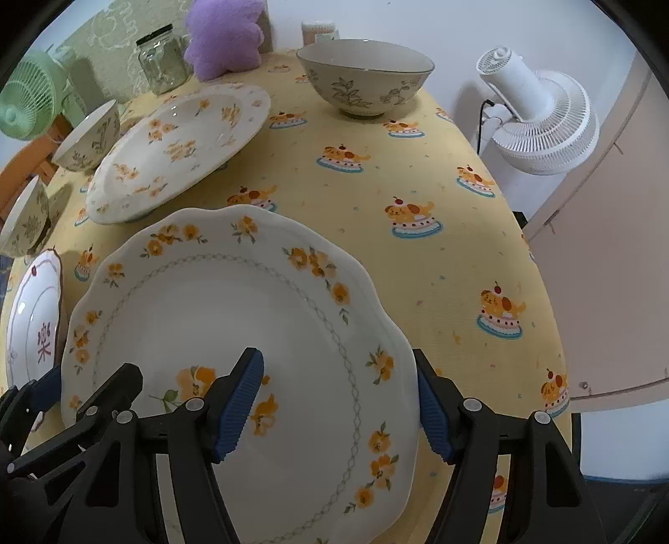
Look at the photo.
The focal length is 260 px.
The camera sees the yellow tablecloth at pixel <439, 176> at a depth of 0.181m.
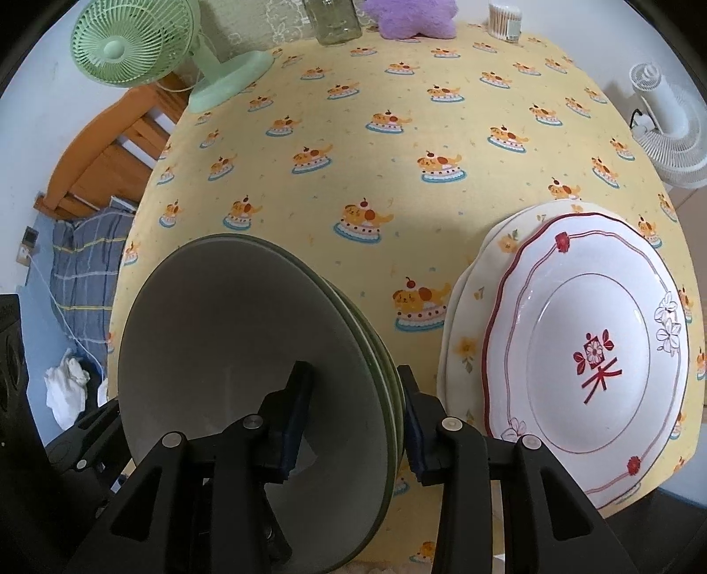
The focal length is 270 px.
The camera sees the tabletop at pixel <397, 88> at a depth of 0.224m.
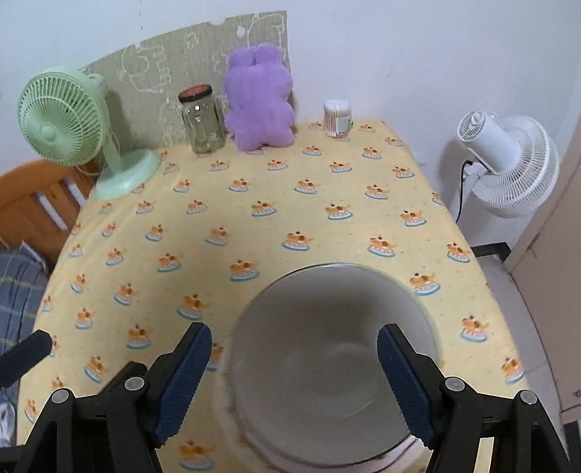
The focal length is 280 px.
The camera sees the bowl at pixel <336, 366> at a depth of 0.169m.
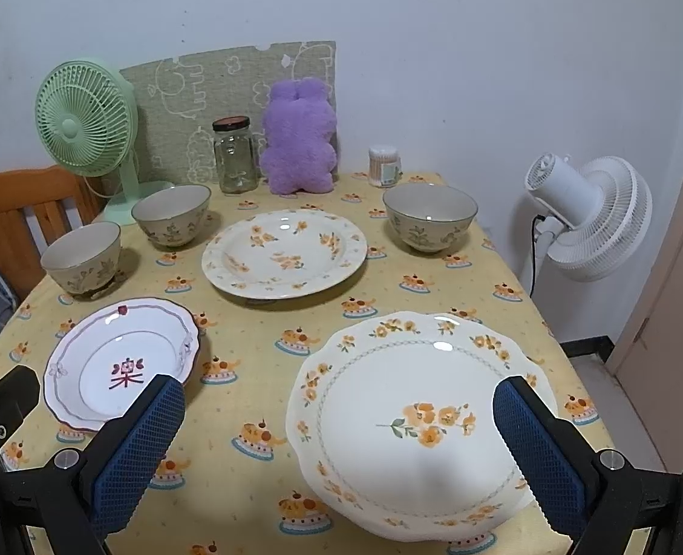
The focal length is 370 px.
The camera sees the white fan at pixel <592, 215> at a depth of 0.607m.
